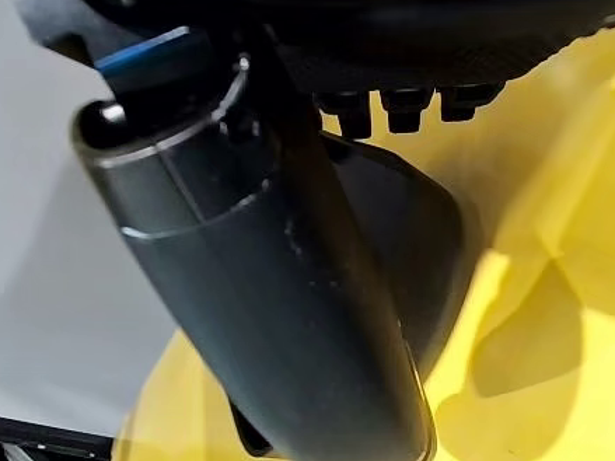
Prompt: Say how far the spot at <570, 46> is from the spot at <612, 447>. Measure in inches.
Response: 6.6 in

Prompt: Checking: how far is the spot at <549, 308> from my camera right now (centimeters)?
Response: 13.5 cm

